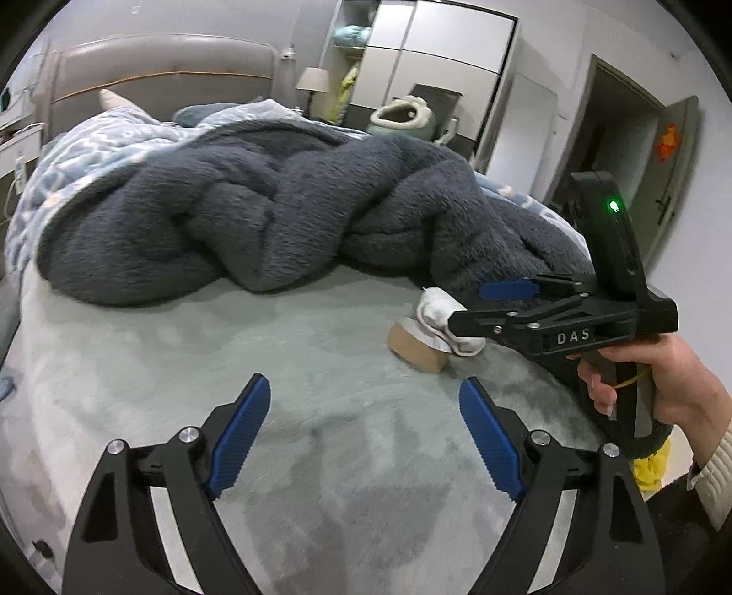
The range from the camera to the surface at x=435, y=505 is 14.3 centimeters.
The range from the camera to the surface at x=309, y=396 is 19.1 centimeters.
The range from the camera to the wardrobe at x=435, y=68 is 146.0 centimeters.
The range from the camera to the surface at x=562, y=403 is 23.2 centimeters.
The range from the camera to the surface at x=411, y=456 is 17.0 centimeters.
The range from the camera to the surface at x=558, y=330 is 12.3 centimeters.
